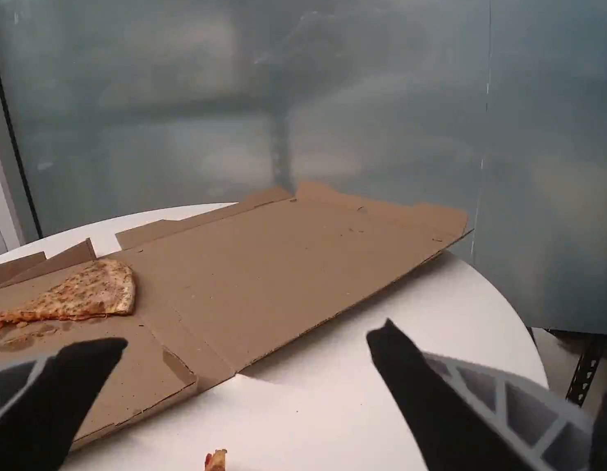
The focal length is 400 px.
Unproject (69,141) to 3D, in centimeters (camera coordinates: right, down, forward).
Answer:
(-69.6, -28.8, 109.7)

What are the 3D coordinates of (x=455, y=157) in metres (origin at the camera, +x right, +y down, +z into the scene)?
(0.307, -0.156, 0.823)

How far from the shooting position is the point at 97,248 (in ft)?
2.320

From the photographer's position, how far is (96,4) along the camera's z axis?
35.54 inches

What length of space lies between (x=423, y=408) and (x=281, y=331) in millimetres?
377

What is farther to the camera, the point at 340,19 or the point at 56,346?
the point at 340,19

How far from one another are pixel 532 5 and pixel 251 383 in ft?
2.541

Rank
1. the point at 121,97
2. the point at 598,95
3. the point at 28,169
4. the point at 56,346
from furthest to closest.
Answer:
the point at 28,169 → the point at 121,97 → the point at 598,95 → the point at 56,346

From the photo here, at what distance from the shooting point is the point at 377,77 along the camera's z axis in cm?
80.5

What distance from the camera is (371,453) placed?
12.16 inches

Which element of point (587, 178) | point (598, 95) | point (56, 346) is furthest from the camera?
point (587, 178)

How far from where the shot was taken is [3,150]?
1.127m

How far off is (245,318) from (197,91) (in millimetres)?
658

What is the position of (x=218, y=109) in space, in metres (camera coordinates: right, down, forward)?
(-0.196, -0.303, 0.928)

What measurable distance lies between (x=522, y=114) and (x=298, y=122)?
44.3 centimetres

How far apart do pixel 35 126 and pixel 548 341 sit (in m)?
1.645

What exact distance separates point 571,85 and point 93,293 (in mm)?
879

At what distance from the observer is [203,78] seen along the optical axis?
35.73 inches

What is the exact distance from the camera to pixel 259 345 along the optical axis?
0.432m

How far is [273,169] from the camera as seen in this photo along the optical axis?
0.952m

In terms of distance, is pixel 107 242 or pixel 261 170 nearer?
pixel 107 242

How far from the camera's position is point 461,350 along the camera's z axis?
419 millimetres

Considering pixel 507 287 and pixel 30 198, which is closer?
pixel 507 287
